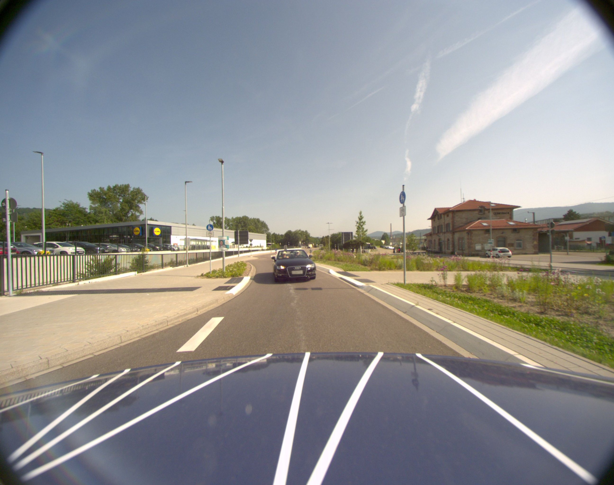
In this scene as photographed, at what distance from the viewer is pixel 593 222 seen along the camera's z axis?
181ft

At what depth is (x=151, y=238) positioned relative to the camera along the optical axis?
1973 inches

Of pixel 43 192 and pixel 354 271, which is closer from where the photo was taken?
pixel 354 271

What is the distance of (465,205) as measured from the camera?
41939mm

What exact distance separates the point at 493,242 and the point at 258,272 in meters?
32.8

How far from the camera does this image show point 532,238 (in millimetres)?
33551

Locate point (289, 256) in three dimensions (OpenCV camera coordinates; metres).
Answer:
(-1.02, 0.65, 11.61)

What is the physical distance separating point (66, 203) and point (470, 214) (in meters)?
116

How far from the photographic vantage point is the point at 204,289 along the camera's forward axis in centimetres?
827

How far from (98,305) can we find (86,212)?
99099mm

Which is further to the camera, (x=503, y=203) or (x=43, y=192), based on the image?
(x=503, y=203)

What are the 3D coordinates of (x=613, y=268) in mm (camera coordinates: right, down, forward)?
(22289, 1694, 15727)

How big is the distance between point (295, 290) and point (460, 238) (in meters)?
42.7

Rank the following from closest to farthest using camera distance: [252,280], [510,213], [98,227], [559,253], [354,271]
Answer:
1. [252,280]
2. [354,271]
3. [559,253]
4. [510,213]
5. [98,227]

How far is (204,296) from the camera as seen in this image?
715 centimetres

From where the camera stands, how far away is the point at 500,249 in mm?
31299

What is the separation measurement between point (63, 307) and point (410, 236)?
25.2 m

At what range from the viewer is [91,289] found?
868 cm

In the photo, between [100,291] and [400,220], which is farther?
[100,291]

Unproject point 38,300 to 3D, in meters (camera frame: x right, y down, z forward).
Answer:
(-8.40, 1.74, 6.70)

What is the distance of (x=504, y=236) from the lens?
34.6 meters

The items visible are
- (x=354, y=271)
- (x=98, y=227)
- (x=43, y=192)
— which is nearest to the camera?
(x=354, y=271)

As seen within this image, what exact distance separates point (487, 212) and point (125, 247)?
5697 centimetres
